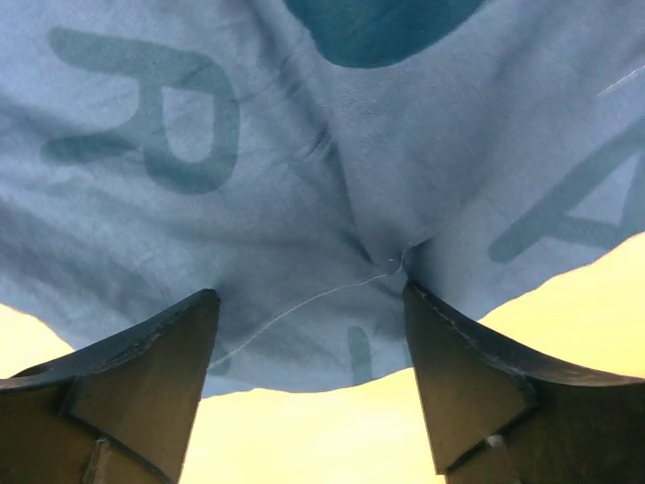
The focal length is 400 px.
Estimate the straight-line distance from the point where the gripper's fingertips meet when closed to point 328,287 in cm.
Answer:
0.8

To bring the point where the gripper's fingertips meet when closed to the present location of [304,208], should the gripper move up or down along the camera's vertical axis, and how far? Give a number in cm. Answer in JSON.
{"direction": "up", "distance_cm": 3.1}

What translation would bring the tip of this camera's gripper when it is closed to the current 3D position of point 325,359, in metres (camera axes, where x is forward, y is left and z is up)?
(0.021, -0.007, -0.030)

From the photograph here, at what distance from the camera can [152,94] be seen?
0.116 metres

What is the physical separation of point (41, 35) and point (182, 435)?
0.118 metres

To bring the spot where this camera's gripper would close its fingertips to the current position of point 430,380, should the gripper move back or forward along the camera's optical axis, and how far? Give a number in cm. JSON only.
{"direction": "back", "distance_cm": 3.3}

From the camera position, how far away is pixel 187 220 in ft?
0.447

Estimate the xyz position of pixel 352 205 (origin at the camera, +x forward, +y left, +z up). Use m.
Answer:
(0.128, -0.010, 0.012)

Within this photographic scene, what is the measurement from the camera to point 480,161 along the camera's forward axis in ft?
0.389

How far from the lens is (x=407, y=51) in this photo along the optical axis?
0.104m

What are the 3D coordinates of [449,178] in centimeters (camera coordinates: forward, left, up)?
(12.1, -3.9, 2.0)

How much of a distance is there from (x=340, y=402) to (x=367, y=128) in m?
0.140

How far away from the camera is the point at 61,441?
0.207 feet

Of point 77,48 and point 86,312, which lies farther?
point 86,312

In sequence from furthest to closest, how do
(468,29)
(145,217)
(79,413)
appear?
(145,217) → (468,29) → (79,413)

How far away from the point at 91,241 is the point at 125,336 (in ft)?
0.204

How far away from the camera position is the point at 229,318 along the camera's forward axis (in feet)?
0.526

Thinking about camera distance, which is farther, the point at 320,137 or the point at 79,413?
the point at 320,137

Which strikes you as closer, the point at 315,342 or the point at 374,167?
the point at 374,167

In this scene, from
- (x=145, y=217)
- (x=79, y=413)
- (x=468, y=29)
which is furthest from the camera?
(x=145, y=217)

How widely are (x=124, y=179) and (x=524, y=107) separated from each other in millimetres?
125

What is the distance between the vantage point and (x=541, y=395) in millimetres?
57

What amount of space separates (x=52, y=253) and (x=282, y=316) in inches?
3.49

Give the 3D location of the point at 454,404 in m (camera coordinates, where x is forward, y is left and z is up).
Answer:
(0.096, -0.032, -0.039)

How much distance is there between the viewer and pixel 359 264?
14.5 centimetres

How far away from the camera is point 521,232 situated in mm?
132

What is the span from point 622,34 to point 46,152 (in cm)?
16.7
